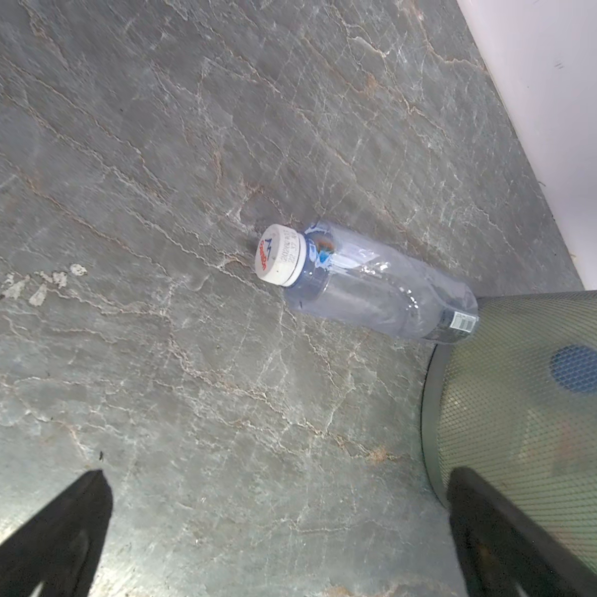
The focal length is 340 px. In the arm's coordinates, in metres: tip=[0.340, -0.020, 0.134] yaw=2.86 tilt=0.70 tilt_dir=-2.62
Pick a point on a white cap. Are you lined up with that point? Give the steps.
White cap: at (280, 253)
Where the gripper would land if it went straight down: (162, 394)
Error right in the picture ≈ 0.053 m
Error up in the picture ≈ 0.076 m
Picture right, in the arm's axes = (cos(yaw), sin(yaw)) = (cos(2.86), sin(2.86)) = (-0.961, 0.278)
Picture up, in the arm's axes = (-sin(yaw), cos(yaw)) = (-0.278, -0.961)
Move = error right × picture right + error up × picture up = 0.053 × (-0.961, 0.278) + 0.076 × (-0.278, -0.961) = (-0.072, -0.058) m
Target = tip + move = (0.340, -0.020) + (-0.072, -0.058) = (0.268, -0.078) m
Distance to move = √((-0.072)² + (-0.058)²) = 0.092 m
Lined up (within 0.02 m)? 0.092 ≥ 0.02, so no
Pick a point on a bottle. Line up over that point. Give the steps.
Bottle: at (344, 276)
Where the gripper would land if it went straight down: (162, 394)
Error right in the picture ≈ 0.090 m
Error up in the picture ≈ 0.064 m
Picture right, in the arm's axes = (cos(yaw), sin(yaw)) = (cos(2.86), sin(2.86)) = (-0.961, 0.278)
Picture up, in the arm's axes = (-sin(yaw), cos(yaw)) = (-0.278, -0.961)
Move = error right × picture right + error up × picture up = 0.090 × (-0.961, 0.278) + 0.064 × (-0.278, -0.961) = (-0.104, -0.036) m
Target = tip + move = (0.340, -0.020) + (-0.104, -0.036) = (0.236, -0.056) m
Distance to move = √((-0.104)² + (-0.036)²) = 0.110 m
Lined up before the move (within 0.02 m)? 0.110 ≥ 0.02, so no
